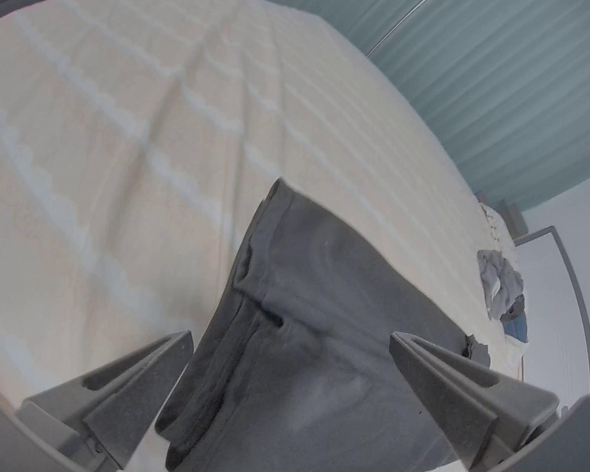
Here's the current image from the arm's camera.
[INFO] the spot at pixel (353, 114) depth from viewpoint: 36.1 centimetres.
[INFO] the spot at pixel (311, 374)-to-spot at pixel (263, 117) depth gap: 7.8 centimetres.
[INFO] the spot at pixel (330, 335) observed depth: 15.9 centimetres.
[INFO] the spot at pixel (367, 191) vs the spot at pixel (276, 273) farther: The spot at pixel (367, 191).
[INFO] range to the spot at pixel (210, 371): 10.5 centimetres.
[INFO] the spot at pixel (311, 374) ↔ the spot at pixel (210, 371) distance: 7.0 centimetres.
